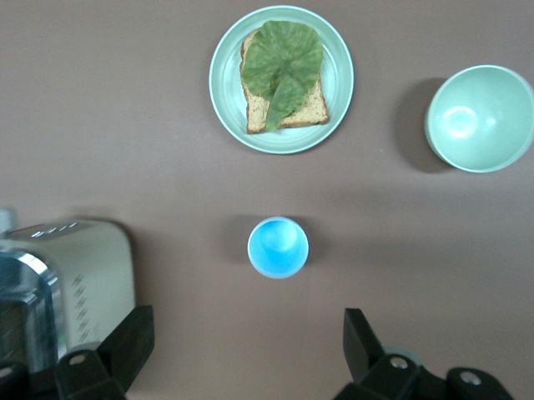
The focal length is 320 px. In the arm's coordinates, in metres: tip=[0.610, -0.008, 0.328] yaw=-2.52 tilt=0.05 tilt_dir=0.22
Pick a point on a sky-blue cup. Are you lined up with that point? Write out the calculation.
Sky-blue cup: pixel (279, 247)
Going straight down, the gripper lands at: (272, 230)
Offset right in the picture ≈ 0.010 m
Offset up in the picture ≈ -0.027 m
Picture right, in the arm's axes = (cos(yaw), sin(yaw)) = (cos(-2.52), sin(-2.52)) = (-0.813, -0.582)
Picture up, in the arm's axes = (-sin(yaw), cos(yaw)) = (0.582, -0.813)
Move = offset right * picture right + offset up * picture up = 0.010 * (-0.813, -0.582) + (-0.027) * (0.582, -0.813) = (-0.024, 0.016) m
New position = tip + move = (0.610, -0.008) + (-0.024, 0.016) = (0.586, 0.008) m
Distance to move = sqrt((-0.024)^2 + 0.016^2) = 0.029 m
Lined up (within 0.02 m)? 0.029 >= 0.02, so no
